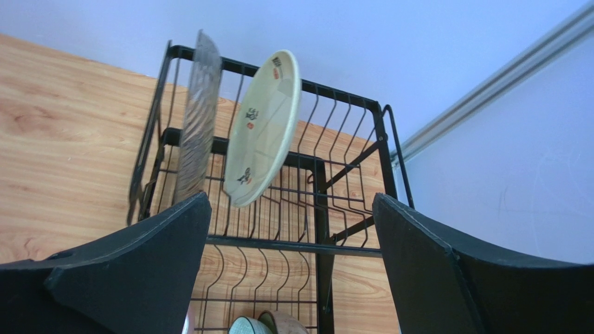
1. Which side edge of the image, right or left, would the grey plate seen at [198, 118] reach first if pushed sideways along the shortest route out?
Left.
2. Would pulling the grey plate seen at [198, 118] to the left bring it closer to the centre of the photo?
No.
